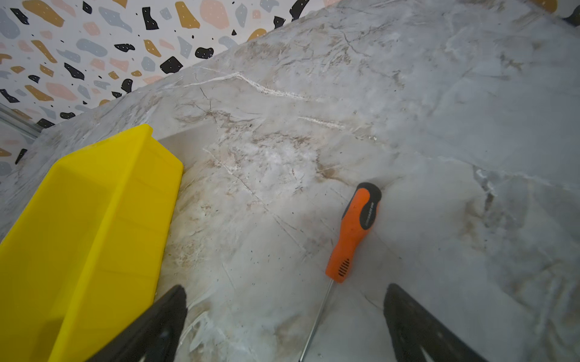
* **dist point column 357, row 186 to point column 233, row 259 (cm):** 15
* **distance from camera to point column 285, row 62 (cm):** 37
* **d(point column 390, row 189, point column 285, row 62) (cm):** 29
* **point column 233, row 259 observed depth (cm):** 21
